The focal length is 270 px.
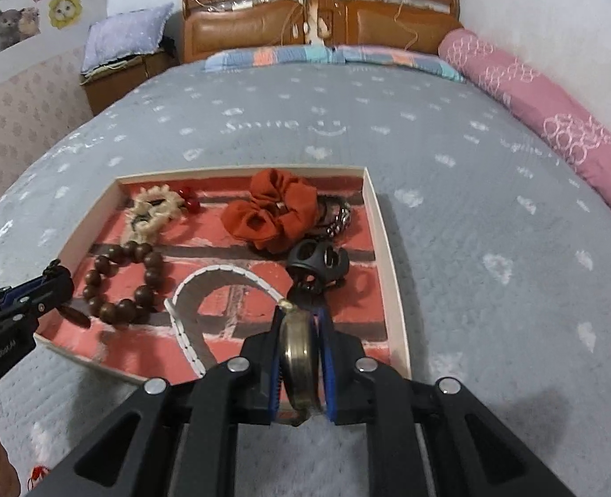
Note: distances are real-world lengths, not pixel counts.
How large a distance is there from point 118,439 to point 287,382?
5.8 centimetres

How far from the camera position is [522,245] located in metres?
0.248

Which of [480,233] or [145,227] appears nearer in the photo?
[145,227]

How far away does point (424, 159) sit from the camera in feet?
1.246

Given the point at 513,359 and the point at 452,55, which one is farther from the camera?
the point at 452,55

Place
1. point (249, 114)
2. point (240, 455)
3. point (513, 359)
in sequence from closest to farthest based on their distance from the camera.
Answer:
point (240, 455) → point (513, 359) → point (249, 114)

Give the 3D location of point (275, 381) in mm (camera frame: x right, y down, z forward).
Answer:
(-9, 39, 73)

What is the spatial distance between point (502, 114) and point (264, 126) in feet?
2.571

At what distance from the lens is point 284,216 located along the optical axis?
0.235m

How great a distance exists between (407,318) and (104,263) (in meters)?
0.287

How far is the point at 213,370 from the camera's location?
71mm

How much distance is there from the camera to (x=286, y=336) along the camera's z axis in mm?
93

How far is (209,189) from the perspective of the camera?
0.313m

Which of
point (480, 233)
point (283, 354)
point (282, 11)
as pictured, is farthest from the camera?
point (282, 11)

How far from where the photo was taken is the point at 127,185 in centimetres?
30.6

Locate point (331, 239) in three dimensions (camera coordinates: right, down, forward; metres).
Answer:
(0.025, -0.008, 0.259)

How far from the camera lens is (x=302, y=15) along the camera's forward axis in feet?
3.802

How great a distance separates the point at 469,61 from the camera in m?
0.903

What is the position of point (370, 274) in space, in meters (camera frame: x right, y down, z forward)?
(0.056, 0.023, 0.230)

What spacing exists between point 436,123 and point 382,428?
616 millimetres

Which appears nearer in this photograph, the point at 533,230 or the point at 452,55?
the point at 533,230

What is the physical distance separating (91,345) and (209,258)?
5.65 inches

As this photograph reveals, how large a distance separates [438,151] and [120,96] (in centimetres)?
184.7
